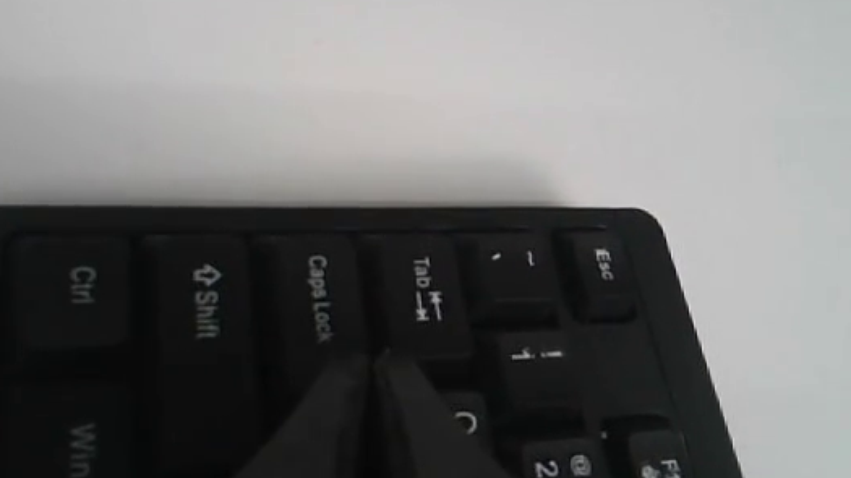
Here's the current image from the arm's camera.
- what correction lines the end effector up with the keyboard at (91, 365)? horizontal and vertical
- Left by 41 millimetres / up by 13 millimetres
